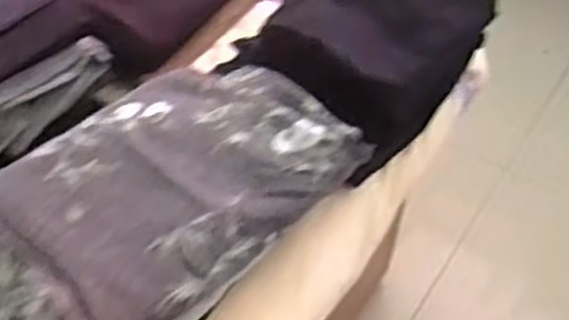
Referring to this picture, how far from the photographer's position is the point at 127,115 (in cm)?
67.2

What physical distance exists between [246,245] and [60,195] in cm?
13.8

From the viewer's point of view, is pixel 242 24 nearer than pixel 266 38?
No

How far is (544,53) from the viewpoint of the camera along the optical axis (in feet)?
6.662

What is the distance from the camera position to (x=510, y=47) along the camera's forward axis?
81.21 inches

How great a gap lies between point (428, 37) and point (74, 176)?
1.210 feet

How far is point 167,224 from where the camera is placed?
0.595 meters

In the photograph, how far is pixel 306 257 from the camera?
0.680m

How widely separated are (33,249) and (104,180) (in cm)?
7.5

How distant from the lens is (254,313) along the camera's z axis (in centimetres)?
64.2

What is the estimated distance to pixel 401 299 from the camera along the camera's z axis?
125.0 cm

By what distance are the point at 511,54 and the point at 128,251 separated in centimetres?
166.9

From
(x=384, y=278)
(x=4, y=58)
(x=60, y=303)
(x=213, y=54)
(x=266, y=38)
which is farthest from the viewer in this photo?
(x=384, y=278)

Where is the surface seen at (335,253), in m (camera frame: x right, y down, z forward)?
(0.043, 0.079, 0.710)

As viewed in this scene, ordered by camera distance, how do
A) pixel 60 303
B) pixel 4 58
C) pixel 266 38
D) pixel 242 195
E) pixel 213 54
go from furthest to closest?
1. pixel 213 54
2. pixel 266 38
3. pixel 4 58
4. pixel 242 195
5. pixel 60 303

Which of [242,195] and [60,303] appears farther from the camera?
[242,195]

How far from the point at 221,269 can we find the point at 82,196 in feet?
0.370

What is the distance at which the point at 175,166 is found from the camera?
632 millimetres

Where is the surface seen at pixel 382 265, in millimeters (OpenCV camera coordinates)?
(146, 156, 1235)

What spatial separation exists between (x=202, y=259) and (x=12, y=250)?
0.128 m

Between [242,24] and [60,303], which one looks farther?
[242,24]

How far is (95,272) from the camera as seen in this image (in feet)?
1.835

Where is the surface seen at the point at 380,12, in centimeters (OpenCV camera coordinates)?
(9.3, -14.1, 78.8)
